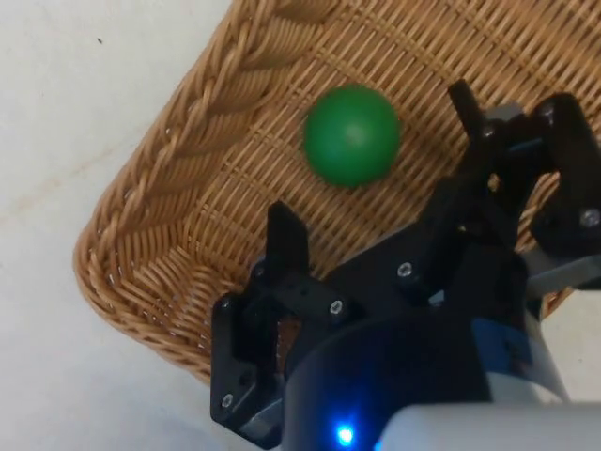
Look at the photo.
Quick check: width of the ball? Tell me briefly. Probably around 4.5cm.
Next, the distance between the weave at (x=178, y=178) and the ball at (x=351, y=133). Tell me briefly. I'd say 8.5cm.
